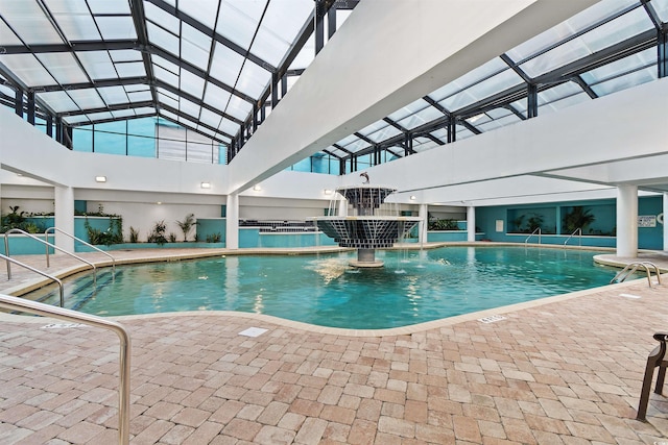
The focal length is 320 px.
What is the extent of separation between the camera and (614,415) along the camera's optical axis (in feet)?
7.03

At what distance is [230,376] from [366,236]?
6.67 metres

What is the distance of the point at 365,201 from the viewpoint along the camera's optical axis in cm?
976

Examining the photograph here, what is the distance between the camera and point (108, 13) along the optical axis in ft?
25.2

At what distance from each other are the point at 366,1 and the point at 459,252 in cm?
1330

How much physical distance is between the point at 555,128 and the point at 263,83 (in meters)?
7.92

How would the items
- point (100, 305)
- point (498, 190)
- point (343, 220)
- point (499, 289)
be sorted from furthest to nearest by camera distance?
point (498, 190) → point (343, 220) → point (499, 289) → point (100, 305)

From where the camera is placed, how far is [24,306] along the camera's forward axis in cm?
126

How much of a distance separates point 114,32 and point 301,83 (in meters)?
6.17

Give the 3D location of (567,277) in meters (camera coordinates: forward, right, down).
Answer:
(8.72, 6.44, 1.53)

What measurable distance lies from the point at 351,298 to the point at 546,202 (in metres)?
17.4

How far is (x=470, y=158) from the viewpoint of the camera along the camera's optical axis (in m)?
9.90

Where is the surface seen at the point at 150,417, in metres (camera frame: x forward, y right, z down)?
(2.08, -1.21, 1.29)

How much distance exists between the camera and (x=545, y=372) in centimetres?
275

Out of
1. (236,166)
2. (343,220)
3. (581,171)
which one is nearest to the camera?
(343,220)

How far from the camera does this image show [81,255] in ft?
35.9

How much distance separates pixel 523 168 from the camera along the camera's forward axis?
841cm

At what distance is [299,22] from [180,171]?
9891mm

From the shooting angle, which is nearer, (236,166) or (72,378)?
(72,378)

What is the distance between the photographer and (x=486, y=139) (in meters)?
9.34

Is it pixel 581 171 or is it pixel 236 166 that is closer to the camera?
pixel 581 171

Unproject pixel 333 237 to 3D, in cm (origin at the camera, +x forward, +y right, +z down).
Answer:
(992, -2, 46)

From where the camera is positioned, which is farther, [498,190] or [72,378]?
[498,190]
